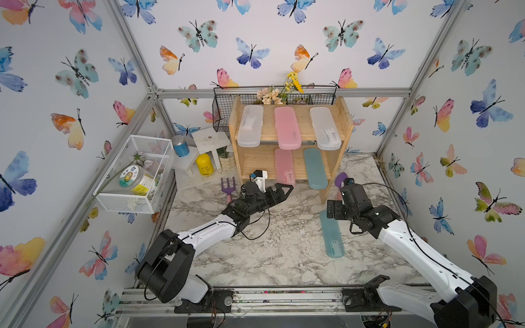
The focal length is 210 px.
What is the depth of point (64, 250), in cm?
50.3
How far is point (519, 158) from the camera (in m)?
0.549
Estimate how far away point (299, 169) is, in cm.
89.1
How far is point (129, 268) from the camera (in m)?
0.818
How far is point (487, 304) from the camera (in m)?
0.390
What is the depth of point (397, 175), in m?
1.104
